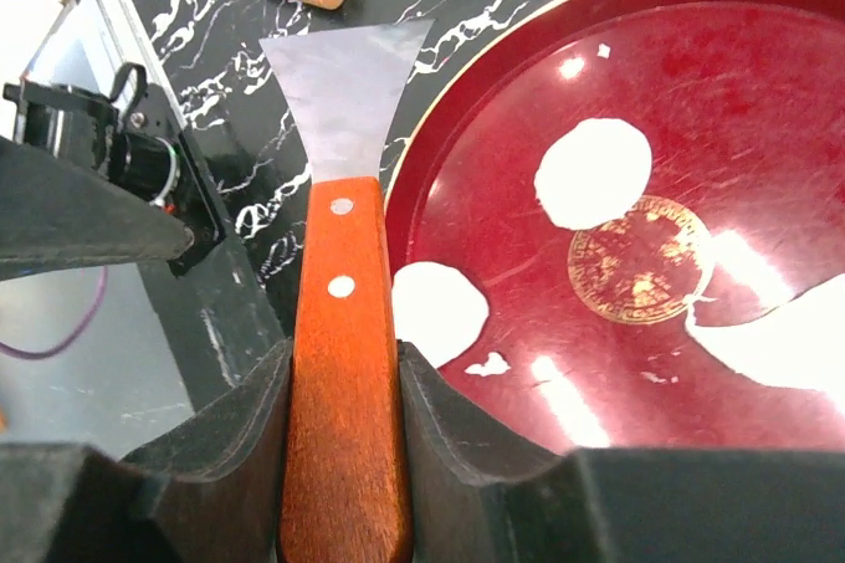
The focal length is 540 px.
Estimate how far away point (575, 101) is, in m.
0.314
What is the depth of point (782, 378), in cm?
25.3
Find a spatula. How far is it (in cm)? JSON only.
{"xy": [354, 388], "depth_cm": 11.5}
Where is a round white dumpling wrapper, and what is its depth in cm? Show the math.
Pixel: (595, 167)
Opposite edges: (566, 135), (624, 212)
Size in the image = √((624 − 566)² + (212 − 135)²) = 96 px
Actual size ≈ 5.6 cm
Distance from the camera = focal length × actual size ÷ size in the image = 540 × 5.6 ÷ 96 = 31.5 cm
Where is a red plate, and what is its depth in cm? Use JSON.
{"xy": [727, 61], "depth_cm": 27.5}
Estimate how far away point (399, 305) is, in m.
0.345
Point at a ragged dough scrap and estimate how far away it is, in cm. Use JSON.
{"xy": [797, 349], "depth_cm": 25.0}
